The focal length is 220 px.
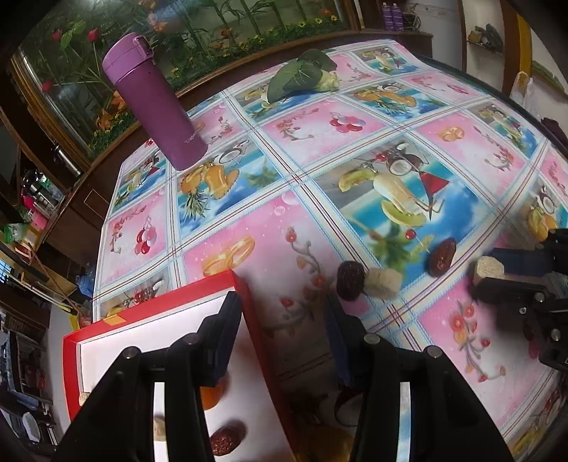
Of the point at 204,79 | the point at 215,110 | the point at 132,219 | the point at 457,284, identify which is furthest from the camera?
the point at 204,79

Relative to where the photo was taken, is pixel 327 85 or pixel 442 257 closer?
pixel 442 257

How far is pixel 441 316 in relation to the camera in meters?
0.11

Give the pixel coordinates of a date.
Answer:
[227, 438]

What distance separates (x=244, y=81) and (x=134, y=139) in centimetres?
89.0

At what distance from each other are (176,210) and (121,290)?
0.12 metres

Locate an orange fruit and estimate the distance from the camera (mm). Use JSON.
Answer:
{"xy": [211, 395], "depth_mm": 105}

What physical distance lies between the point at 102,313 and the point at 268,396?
22.1cm

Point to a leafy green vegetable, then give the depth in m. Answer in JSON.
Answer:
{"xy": [301, 76], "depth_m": 0.284}

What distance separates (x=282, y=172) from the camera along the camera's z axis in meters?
0.22

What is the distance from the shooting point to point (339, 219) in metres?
0.17

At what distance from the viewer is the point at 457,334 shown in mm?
98

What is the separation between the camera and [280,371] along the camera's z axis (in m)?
0.12

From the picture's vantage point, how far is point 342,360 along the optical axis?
75 mm

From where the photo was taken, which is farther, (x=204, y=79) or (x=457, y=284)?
(x=204, y=79)

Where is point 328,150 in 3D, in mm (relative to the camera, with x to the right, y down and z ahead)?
(50, -96, 217)

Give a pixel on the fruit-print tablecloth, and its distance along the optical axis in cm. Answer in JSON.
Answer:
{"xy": [312, 131], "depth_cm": 24.4}

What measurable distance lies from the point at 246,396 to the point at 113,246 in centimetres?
27.1

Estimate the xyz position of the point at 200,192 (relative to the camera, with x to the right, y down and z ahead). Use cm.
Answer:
(-9.8, -5.8, 24.8)

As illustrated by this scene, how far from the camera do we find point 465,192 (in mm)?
144

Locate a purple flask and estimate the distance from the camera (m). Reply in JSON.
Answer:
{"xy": [156, 103], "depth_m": 0.205}

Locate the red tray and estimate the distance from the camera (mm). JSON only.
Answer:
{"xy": [256, 332], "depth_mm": 132}

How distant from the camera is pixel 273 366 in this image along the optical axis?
0.13m
